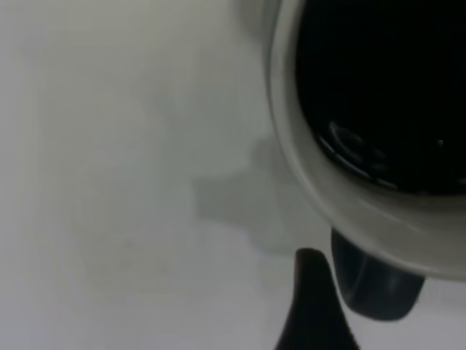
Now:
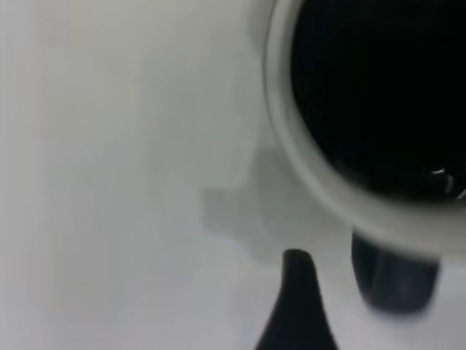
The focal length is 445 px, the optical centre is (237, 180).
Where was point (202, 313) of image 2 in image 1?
out of view
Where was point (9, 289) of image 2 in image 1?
out of view
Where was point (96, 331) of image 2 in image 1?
out of view
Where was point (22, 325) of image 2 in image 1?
out of view
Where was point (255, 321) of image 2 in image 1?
out of view
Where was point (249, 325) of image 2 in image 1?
out of view
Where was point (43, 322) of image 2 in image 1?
out of view
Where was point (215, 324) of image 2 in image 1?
out of view
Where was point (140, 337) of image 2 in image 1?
out of view
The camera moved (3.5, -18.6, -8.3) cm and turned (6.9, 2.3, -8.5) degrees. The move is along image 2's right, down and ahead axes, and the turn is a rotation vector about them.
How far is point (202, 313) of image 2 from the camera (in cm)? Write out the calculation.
In image 1: out of view, so can't triangulate
Depth ~ 25.0 cm
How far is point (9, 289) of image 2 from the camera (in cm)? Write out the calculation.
In image 1: out of view, so can't triangulate
Depth ~ 27.1 cm
